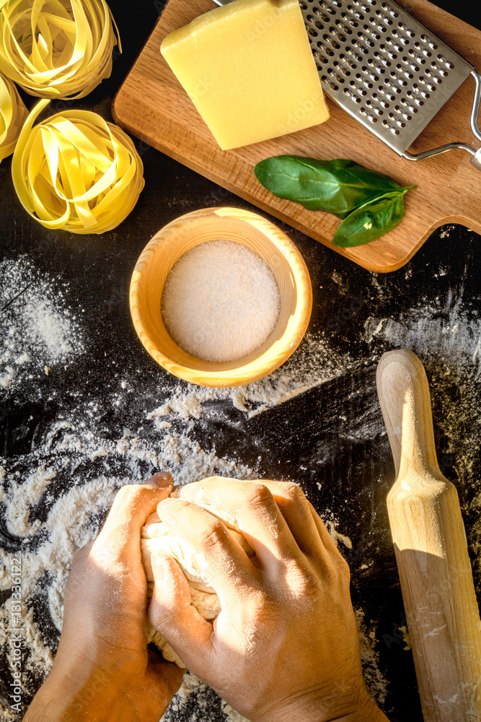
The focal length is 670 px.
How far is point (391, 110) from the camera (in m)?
0.38
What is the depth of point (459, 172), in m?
0.39
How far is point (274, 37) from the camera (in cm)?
35.6
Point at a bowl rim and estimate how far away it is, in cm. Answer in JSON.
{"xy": [239, 372], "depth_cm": 36.4}
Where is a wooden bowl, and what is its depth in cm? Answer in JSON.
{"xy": [249, 238], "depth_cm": 38.5}
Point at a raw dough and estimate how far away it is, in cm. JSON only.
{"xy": [185, 559], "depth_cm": 34.0}
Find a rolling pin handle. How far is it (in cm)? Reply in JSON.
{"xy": [407, 412], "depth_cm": 38.5}
